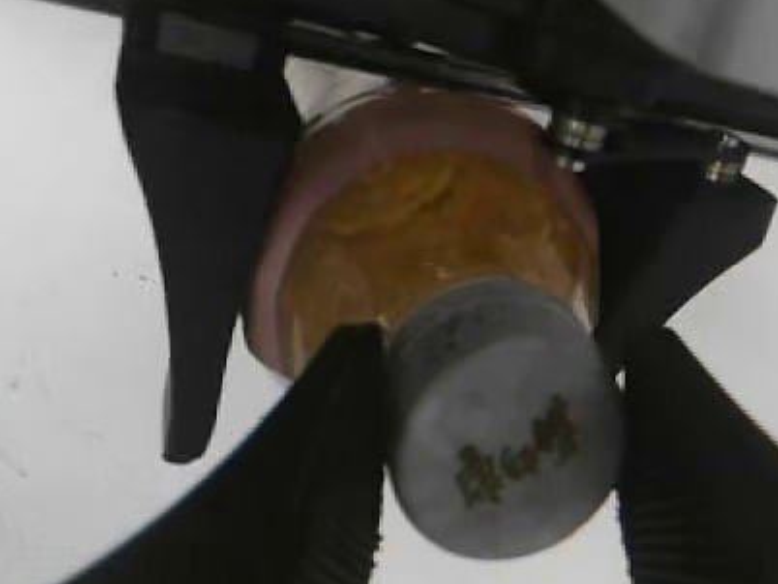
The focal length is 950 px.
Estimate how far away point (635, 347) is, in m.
0.11
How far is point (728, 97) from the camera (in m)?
0.15
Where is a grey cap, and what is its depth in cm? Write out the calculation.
Location: (504, 393)
Edge pixels: (504, 279), (508, 555)
Span in the image = sqrt((508 - 504)**2 + (555 - 279)**2) = 276 px
Real span ~ 3.1 cm
Distance = focal length * real span / span in the image = 950 * 3.1 / 276 = 10.7 cm
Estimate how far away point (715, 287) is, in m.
0.36
